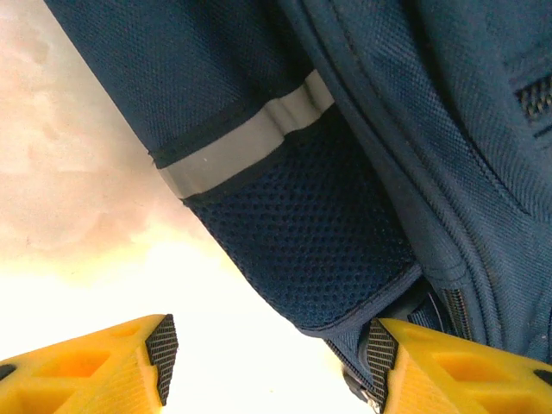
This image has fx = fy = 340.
### How far from the camera would you say the spot at (185, 220) is? In cm, please. No need to be exact. Tell me briefly.
That's 13 centimeters.

### Estimate the distance between the camera and the spot at (26, 140). In cm, please. No need to be exact. Tell me briefly.
That's 10 centimeters.

### Estimate depth: the spot at (329, 24). In cm, please. No need to be exact. Tell me briefly.
The depth is 7 centimeters.

### From the camera, how far is the spot at (424, 22)? In cm, please. No need to be exact. Tell me briefly.
6 centimeters or so.

